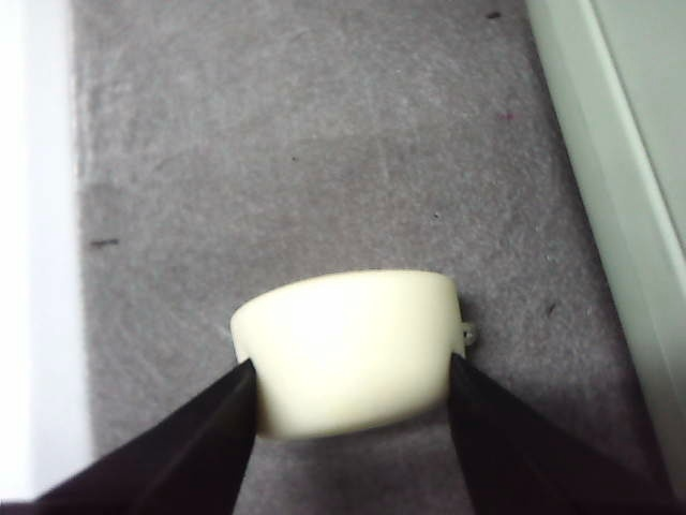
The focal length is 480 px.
In the comparison between point 599,34 and point 307,64, the closer to the camera is point 599,34.
Point 68,138 is at a depth of 6.3 in.
The actual distance between point 599,34 and point 78,363 is close to 6.4 in.
The distance between the lens and point 580,296 is 5.8 in.
The distance from point 68,138 to point 307,64 is 3.3 in.
The vector from point 267,278 to point 580,296 has a length of 3.7 in.
